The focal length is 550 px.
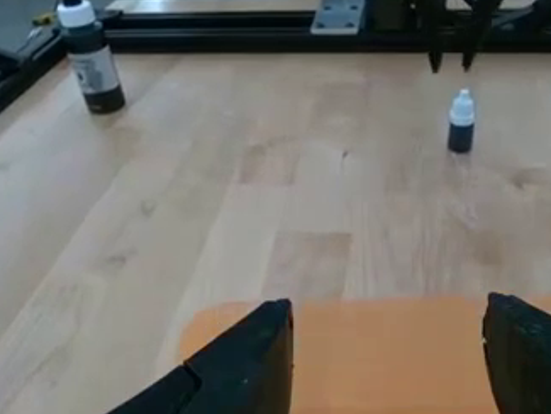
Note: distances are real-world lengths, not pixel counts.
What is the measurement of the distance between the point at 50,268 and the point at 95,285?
39mm

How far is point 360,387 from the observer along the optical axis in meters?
0.267

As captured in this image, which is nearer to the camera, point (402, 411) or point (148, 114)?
point (402, 411)

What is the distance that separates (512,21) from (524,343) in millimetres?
536

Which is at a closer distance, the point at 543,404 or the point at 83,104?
the point at 543,404

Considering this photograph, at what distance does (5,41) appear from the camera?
3.044m

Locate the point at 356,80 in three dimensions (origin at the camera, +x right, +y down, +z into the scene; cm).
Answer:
(7.9, -12.0, 52.0)

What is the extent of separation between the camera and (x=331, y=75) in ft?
1.757

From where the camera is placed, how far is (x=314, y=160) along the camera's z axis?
426 mm

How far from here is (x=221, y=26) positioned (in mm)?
625

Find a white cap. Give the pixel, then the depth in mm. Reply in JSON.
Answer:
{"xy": [460, 116], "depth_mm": 396}

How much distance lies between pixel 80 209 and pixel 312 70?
0.261m

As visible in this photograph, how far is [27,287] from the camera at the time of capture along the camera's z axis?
13.91 inches

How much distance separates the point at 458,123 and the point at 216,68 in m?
0.273

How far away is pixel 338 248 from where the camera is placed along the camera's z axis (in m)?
0.345

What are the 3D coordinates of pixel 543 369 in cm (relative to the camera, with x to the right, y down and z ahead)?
(3.9, 2.4, 7.7)

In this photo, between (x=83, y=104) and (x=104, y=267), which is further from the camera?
(x=83, y=104)

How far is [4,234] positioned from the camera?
39.8 centimetres
